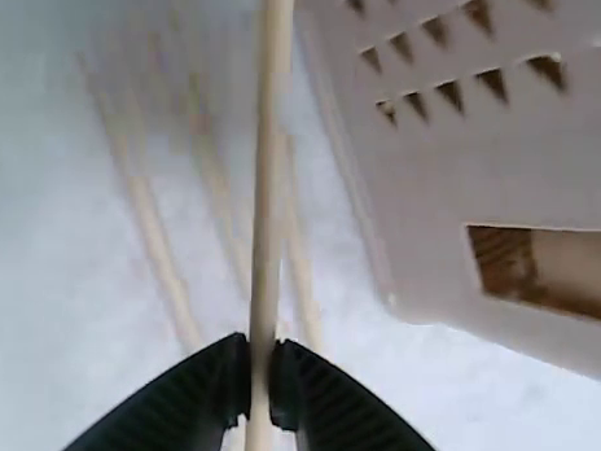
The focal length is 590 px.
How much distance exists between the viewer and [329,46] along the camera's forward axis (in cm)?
20.8

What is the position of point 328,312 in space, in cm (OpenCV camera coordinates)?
(1.2, 3.6, 24.3)

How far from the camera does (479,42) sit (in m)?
0.142

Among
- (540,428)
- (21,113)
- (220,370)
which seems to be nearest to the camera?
(220,370)

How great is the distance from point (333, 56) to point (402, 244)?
7.2 cm

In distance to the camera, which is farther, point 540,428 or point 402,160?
point 540,428

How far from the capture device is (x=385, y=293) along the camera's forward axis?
0.247m

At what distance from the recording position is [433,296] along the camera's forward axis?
0.214 meters

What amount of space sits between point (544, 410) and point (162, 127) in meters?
0.232

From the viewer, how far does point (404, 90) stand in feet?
0.583

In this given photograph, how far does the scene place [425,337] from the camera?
10.45 inches

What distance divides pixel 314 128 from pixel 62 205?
9.8 centimetres

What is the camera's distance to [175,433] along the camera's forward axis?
0.097 meters

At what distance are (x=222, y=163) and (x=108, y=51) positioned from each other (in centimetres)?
5.5

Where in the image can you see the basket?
(505,169)

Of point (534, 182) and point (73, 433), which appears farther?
point (73, 433)

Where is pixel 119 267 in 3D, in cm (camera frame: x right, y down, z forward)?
(-6.4, 1.5, 20.5)

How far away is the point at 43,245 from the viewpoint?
19.4cm
